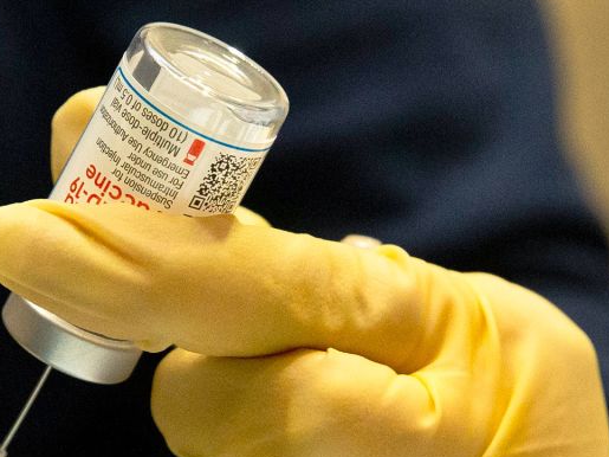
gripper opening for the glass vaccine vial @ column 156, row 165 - 2.1 centimeters
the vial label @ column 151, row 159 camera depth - 25.2 centimeters
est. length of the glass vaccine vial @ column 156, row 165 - 4.6 centimeters
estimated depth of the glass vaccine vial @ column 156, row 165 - 25.2 centimeters
